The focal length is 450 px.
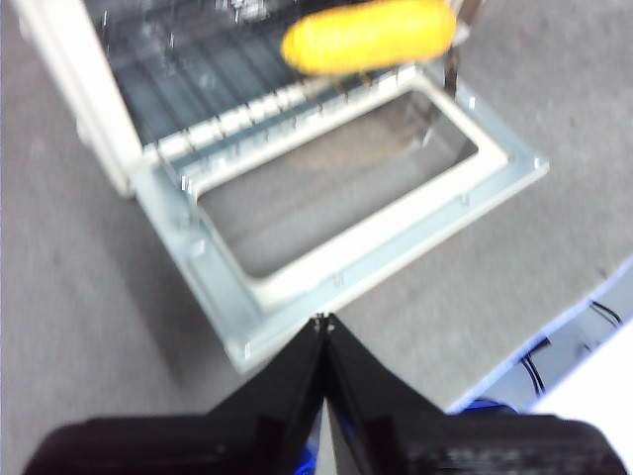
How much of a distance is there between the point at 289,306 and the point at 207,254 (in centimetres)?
6.6

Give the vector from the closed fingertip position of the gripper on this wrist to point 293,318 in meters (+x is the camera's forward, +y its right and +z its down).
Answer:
(0.161, -0.020, 0.021)

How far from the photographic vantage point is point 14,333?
1.026ft

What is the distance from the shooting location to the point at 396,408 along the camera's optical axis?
79mm

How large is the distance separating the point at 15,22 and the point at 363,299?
0.438m

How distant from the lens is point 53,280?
332mm

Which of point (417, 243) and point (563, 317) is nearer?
point (417, 243)

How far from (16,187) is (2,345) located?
13.0 cm

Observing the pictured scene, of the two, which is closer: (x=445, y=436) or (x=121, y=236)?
(x=445, y=436)

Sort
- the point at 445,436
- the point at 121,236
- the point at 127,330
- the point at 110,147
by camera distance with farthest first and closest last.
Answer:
the point at 121,236, the point at 127,330, the point at 110,147, the point at 445,436

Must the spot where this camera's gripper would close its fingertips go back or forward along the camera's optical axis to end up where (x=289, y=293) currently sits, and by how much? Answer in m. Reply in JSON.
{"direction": "forward", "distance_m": 0.170}

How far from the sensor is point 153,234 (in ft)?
1.168

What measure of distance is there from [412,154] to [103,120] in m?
0.259

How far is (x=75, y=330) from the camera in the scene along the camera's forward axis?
31.8 cm

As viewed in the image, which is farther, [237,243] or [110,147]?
[237,243]

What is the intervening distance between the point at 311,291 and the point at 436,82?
0.857 feet

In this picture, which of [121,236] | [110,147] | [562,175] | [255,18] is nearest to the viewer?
[110,147]

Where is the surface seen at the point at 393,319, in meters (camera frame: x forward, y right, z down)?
(0.343, 0.053, 0.062)

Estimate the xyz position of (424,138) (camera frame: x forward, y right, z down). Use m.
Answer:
(0.424, 0.095, -0.095)

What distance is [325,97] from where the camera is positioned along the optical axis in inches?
15.29

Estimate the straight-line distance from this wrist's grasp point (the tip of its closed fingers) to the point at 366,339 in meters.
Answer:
0.218

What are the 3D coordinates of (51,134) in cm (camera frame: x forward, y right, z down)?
(38.9, -23.4, -9.0)

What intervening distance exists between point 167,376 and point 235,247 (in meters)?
0.106

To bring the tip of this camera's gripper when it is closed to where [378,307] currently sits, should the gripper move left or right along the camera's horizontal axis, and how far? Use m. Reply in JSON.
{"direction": "right", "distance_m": 0.041}

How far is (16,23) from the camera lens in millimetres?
443

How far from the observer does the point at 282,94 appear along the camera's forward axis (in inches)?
14.10

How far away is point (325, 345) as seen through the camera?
10.8 centimetres
